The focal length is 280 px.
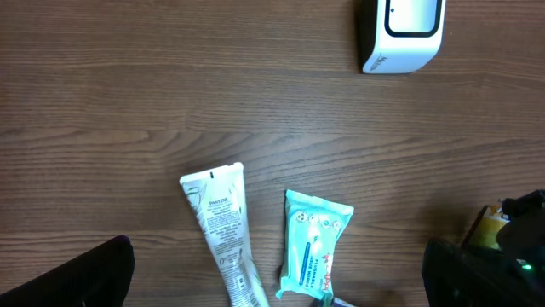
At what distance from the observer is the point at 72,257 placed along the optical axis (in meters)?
0.33

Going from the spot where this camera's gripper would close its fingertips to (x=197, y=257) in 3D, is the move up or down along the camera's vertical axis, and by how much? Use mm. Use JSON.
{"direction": "down", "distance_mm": 94}

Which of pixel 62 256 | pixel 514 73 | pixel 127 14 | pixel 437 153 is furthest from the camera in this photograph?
pixel 514 73

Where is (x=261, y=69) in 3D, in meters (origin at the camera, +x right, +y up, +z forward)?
(-0.016, 0.116, 0.379)

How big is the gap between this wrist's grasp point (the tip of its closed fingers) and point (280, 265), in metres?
0.28

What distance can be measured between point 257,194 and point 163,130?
0.15 metres

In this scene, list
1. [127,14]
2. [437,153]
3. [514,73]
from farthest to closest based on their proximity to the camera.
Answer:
[514,73] → [437,153] → [127,14]

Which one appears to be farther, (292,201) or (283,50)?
(283,50)

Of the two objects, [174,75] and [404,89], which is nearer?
[174,75]

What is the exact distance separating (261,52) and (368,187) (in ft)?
0.78

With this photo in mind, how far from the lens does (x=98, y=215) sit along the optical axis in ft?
1.09

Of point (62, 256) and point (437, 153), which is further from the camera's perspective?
point (437, 153)

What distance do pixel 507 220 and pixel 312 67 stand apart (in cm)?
30.1

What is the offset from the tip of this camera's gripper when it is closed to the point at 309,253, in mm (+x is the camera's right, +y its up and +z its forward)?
(39, -73, 202)

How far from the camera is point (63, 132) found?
340 millimetres

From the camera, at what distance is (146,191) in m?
0.34

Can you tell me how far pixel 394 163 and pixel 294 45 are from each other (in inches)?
8.55

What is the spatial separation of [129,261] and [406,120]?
39.5 cm

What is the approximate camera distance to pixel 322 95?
0.39 metres

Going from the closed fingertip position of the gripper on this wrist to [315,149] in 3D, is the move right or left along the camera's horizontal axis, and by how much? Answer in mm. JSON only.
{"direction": "right", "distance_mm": 57}

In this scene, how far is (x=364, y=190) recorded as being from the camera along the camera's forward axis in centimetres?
37.7

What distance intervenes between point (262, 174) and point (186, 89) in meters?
0.15

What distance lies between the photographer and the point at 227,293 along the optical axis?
1.122ft

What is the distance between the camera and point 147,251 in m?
0.34

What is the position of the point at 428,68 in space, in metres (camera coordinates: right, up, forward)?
(0.231, 0.128, 0.410)

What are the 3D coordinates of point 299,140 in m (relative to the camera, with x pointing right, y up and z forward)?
(0.034, 0.019, 0.374)

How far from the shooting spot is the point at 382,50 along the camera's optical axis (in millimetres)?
343
